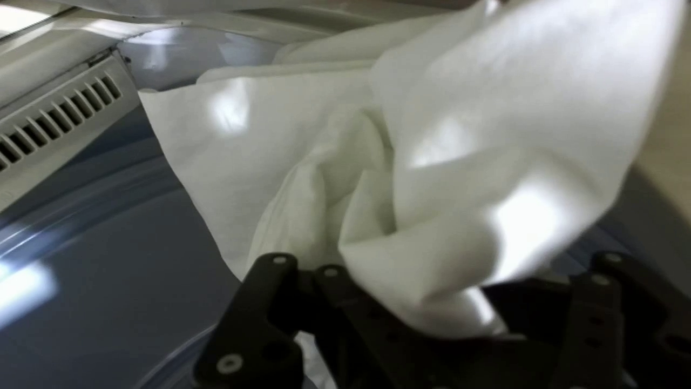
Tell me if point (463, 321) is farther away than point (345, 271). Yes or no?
No
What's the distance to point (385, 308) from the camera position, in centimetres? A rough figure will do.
Approx. 10 centimetres
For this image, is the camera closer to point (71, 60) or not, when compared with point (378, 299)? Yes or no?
No
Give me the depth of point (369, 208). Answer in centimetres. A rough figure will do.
Approx. 14 centimetres
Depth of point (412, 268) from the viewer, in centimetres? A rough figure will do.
Approx. 11 centimetres
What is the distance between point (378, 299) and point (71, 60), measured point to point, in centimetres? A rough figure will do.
Approx. 31 centimetres
